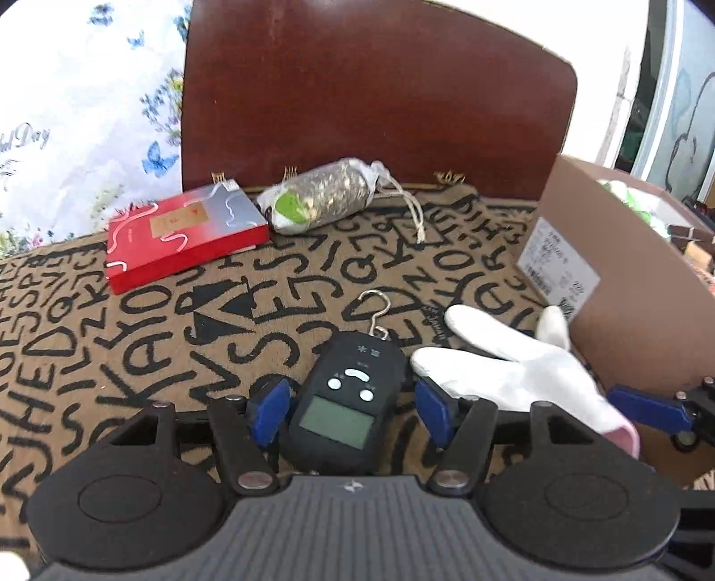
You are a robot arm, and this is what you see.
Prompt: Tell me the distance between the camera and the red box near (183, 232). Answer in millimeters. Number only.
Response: 239

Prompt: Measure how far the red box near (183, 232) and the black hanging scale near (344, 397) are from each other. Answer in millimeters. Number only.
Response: 186

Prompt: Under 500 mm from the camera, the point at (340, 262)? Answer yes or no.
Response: Yes.

